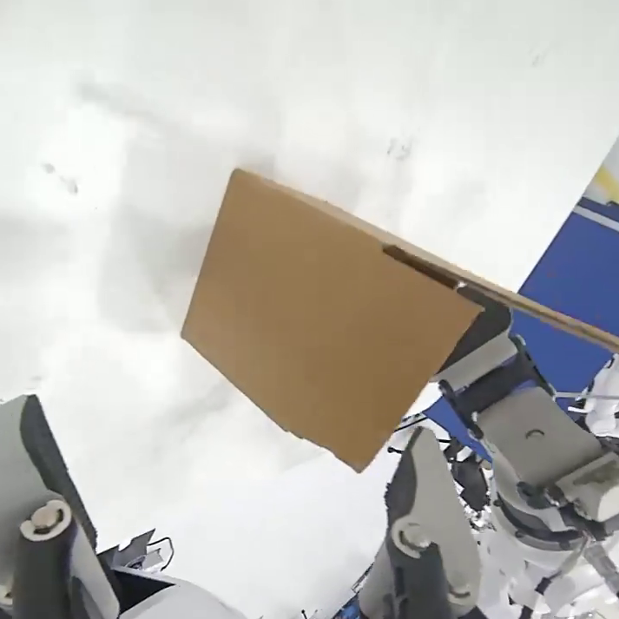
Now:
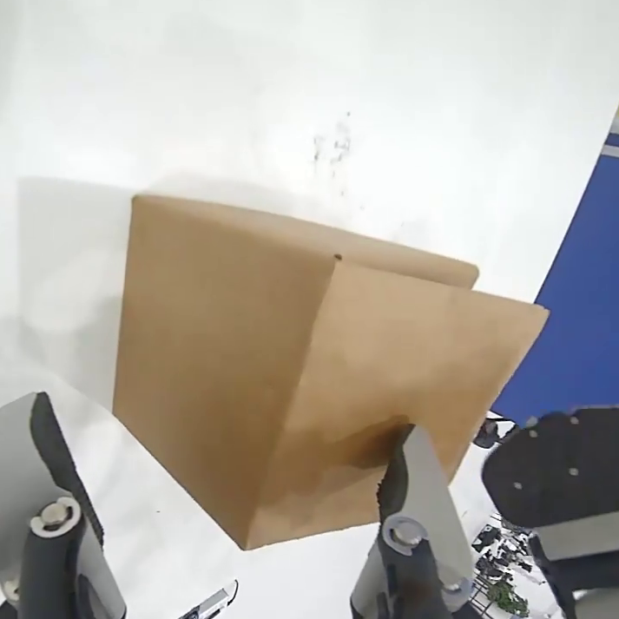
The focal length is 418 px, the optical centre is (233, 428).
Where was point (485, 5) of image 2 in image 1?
[523, 71]
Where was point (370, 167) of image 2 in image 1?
[419, 171]
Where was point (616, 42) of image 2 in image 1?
[609, 119]
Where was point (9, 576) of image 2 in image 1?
on the gripper
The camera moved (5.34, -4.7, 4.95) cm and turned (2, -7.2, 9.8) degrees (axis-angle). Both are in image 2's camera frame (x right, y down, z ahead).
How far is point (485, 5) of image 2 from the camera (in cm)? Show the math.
Match in image 1: (523, 71)
Lens distortion: too large to triangulate
Depth by eye ≈ 18.2 cm
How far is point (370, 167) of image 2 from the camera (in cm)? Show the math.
Match in image 1: (419, 171)
Lens distortion: too large to triangulate
Depth by eye ≈ 19.1 cm
